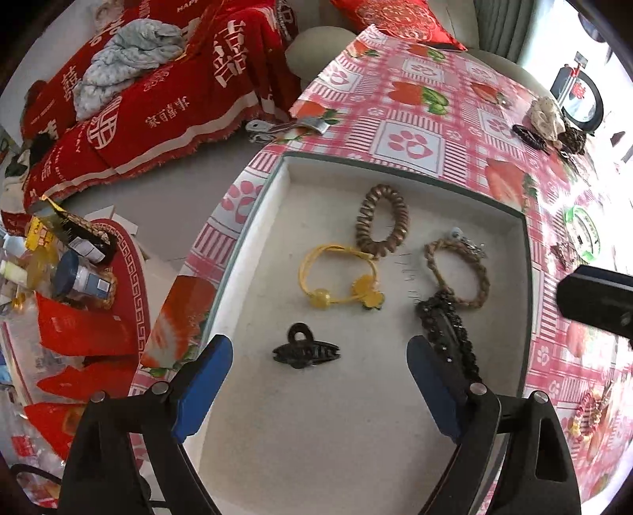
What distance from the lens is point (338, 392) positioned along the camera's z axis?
5.70 inches

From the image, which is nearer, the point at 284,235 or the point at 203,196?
the point at 284,235

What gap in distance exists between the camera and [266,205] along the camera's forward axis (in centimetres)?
17.5

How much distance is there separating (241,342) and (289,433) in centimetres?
7.3

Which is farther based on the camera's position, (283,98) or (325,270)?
(283,98)

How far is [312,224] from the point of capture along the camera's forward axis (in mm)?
188

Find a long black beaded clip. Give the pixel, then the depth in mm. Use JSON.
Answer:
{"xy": [447, 332], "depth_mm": 145}

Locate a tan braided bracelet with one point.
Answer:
(459, 273)

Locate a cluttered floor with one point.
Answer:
[79, 277]

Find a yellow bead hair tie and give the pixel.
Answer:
(340,277)

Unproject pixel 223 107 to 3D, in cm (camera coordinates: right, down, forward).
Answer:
(-36.2, -61.7, 72.1)

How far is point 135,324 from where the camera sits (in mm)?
384

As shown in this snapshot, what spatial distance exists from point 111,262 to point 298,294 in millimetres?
562

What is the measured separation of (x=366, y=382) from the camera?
146 mm

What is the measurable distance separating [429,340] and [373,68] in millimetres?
398

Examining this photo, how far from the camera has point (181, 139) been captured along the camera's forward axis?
814 millimetres

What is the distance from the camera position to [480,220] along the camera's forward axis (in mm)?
170

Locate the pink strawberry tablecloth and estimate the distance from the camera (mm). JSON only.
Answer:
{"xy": [415, 103], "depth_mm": 245}

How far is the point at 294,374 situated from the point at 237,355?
0.141 feet

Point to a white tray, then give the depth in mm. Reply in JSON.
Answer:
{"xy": [336, 435], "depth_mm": 134}

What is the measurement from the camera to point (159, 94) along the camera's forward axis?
23.94 inches

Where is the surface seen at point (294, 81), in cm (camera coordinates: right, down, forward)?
(-8.6, -65.2, 65.0)
